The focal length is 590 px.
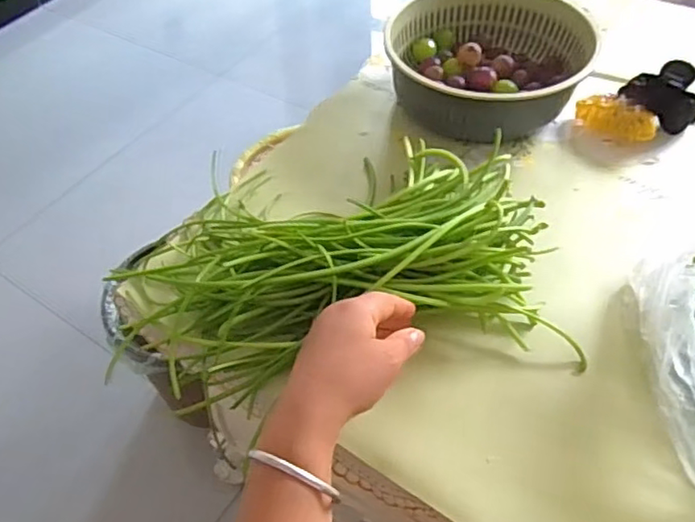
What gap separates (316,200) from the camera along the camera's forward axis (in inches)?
24.87

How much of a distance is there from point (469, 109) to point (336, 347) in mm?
405

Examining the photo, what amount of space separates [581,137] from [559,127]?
2.5cm

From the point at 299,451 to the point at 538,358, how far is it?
0.238 metres

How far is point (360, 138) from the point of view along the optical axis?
70.7 centimetres

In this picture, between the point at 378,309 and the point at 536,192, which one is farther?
the point at 536,192

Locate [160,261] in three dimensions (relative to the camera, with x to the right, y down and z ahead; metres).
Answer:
(-0.178, 0.000, 0.554)

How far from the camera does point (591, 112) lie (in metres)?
0.679

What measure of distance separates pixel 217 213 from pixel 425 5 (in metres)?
0.361

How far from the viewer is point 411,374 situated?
483 millimetres

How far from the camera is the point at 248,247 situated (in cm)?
52.4

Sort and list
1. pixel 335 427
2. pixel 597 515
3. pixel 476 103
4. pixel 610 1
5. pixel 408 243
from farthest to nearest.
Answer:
pixel 610 1 > pixel 476 103 > pixel 408 243 > pixel 597 515 > pixel 335 427

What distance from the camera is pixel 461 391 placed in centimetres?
47.9

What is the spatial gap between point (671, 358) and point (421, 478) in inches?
7.66

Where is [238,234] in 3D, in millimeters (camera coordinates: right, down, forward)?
(-105, -26, 567)

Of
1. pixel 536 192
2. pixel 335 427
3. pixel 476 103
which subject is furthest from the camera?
pixel 476 103

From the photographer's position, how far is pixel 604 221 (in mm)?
616

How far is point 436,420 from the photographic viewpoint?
1.509ft

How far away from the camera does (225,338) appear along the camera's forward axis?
473 mm

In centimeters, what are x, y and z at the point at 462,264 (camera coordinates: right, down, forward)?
(9.6, 0.4, 50.7)

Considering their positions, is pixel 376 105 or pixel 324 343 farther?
pixel 376 105

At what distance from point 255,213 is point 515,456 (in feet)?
1.076

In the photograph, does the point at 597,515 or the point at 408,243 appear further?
the point at 408,243
